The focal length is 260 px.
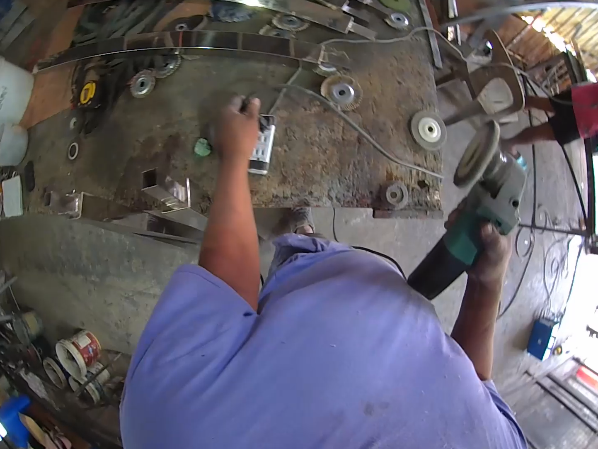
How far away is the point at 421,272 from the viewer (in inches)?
13.88

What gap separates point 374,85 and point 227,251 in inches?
19.45

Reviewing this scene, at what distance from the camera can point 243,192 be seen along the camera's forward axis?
1.228 feet

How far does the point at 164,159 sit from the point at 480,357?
0.746m

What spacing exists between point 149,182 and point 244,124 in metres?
0.170

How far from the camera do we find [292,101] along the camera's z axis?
1.710ft

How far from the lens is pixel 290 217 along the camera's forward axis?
125.3 centimetres

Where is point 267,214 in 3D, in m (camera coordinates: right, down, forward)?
(-0.156, -0.050, 1.264)

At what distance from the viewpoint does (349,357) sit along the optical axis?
0.187 meters

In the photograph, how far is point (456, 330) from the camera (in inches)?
13.43

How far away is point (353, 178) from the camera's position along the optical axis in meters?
0.544

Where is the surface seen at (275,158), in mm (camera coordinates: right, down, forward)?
(-51, -142, 535)

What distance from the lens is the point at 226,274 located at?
0.328 meters

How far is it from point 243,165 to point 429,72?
549 millimetres

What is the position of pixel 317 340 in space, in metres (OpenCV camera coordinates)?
(0.015, 0.097, 0.199)

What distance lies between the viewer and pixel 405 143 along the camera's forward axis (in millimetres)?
539
